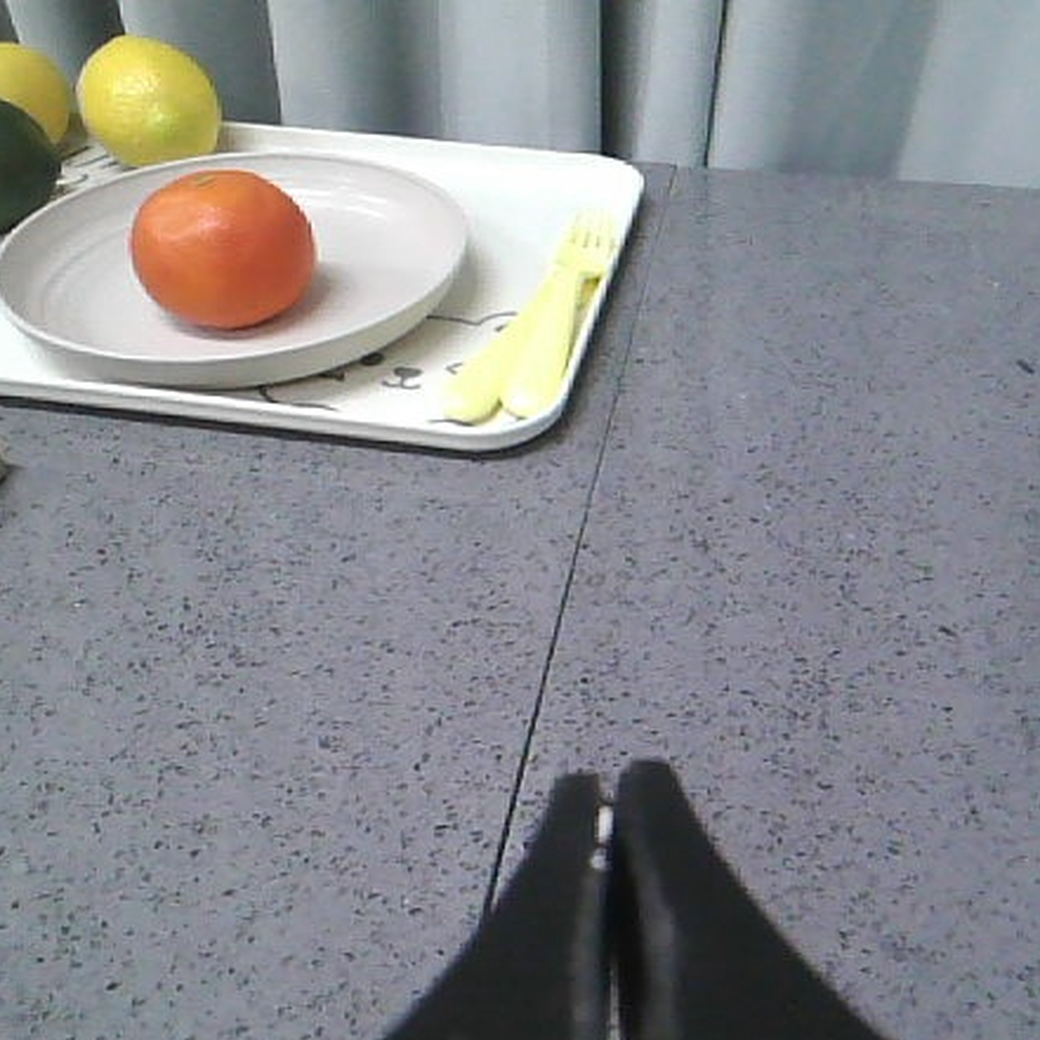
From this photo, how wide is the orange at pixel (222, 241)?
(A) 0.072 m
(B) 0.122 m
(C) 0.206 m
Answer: A
